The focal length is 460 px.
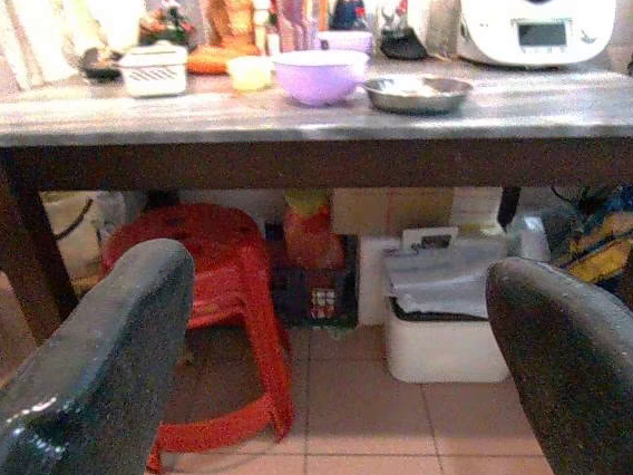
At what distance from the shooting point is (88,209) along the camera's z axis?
1.19m

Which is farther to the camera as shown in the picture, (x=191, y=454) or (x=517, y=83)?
(x=191, y=454)

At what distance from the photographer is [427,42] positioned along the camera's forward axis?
1.11 metres

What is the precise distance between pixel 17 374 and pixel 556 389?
0.08 m

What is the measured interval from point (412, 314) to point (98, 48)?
101.2 centimetres

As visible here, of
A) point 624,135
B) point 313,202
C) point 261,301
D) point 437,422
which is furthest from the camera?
point 313,202

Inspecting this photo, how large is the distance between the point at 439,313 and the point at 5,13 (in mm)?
1231

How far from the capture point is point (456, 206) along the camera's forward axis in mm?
1187

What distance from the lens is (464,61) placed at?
1005mm

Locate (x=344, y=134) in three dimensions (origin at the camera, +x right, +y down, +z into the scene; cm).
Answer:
(3.6, -12.9, 56.7)

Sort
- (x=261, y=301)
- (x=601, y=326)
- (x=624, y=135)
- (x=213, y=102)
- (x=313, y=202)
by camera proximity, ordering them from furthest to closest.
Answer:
(x=313, y=202) > (x=261, y=301) > (x=213, y=102) > (x=624, y=135) > (x=601, y=326)

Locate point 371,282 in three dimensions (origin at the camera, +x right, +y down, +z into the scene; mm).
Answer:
(148, 121, 1213)

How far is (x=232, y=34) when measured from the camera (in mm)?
1045

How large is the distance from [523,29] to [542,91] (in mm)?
234

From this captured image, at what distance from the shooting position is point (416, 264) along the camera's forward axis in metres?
1.09

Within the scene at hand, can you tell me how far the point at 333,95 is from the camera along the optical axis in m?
0.64

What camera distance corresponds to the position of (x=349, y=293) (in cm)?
128.8

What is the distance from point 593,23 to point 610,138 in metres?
0.45

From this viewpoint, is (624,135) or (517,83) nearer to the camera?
(624,135)

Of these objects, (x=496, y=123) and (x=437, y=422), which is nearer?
(x=496, y=123)

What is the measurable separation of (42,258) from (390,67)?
765 mm

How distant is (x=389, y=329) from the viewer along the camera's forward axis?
1.06 metres

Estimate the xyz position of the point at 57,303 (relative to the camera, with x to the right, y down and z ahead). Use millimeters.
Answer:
(-441, 113, 765)
